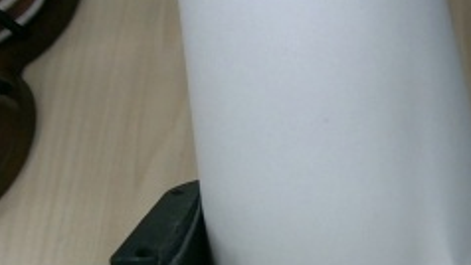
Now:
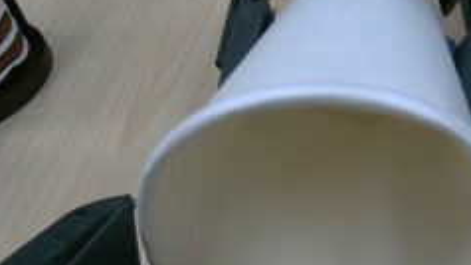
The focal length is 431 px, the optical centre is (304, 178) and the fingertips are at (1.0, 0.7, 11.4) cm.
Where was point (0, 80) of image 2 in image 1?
[41, 1]
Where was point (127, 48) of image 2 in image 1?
out of view
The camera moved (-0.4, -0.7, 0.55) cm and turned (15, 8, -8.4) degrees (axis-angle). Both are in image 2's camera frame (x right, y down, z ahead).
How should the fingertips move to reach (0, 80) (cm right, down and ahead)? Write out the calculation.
In image 1: (41, 1)
Lens distortion: small
Corrected for the turn = (41, 1) rotated by (-15, -8, 8.4) degrees = (0, 72)
Shift in y = 72 − 80 = -8 px, too small to triangulate
Depth by eye ≈ 25.6 cm
Right of the camera ≈ -18.3 cm
Down from the camera ≈ -5.9 cm
From the fingertips = (right, down, depth) − fingertips = (-18.3, -5.9, 25.6) − (1.0, 0.7, 11.4) = (-19.3, -6.6, 14.2) cm
Would the fingertips close on that exact spot? no
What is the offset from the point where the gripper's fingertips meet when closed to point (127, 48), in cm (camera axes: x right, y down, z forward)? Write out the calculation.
In image 1: out of view, so can't triangulate
Depth by eye ≈ 29.5 cm
Right of the camera = (x − centre x) × depth / focal length = (127 − 304) × 29.5 / 431 = -12.1 cm
Down from the camera = (y − centre y) × depth / focal length = (48 − 178) × 29.5 / 431 = -8.9 cm
From the fingertips = (right, down, depth) − fingertips = (-12.1, -8.9, 29.5) − (1.0, 0.7, 11.4) = (-13.1, -9.6, 18.1) cm
Would the fingertips close on that exact spot? no
